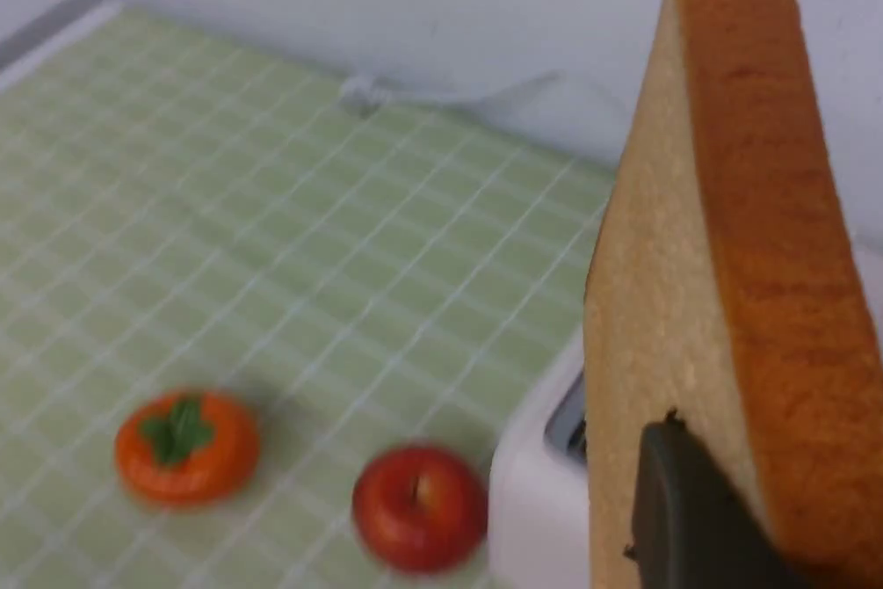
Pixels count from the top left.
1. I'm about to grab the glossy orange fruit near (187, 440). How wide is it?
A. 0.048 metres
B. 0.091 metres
B
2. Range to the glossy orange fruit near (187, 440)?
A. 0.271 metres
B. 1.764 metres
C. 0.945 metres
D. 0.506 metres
D
